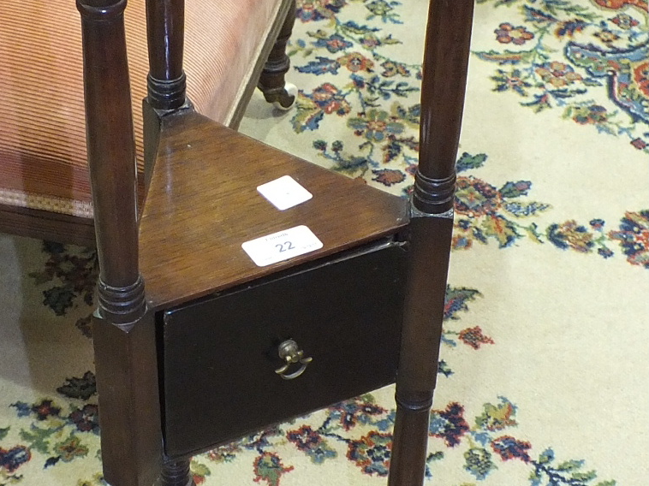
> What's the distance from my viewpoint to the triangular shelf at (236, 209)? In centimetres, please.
122.1 cm
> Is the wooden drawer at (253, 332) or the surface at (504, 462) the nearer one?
The wooden drawer at (253, 332)
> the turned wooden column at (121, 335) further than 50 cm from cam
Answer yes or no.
Yes
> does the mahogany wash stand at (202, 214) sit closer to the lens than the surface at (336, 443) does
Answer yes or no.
Yes
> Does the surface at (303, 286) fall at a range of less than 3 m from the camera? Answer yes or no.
Yes
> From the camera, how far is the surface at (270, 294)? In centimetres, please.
115.1 cm
